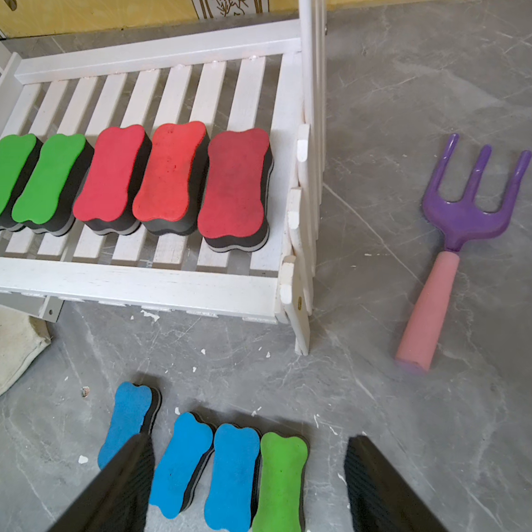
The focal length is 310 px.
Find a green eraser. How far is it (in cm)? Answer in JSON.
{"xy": [275, 523], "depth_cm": 23.3}
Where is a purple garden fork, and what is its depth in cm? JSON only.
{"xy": [464, 223], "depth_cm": 28.8}
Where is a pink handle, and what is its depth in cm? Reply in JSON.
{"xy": [415, 355], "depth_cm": 24.9}
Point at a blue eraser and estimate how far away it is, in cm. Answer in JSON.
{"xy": [238, 444], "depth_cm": 26.0}
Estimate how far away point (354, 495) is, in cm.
8.7
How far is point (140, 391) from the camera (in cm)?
29.3
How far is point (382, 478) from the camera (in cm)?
7.5
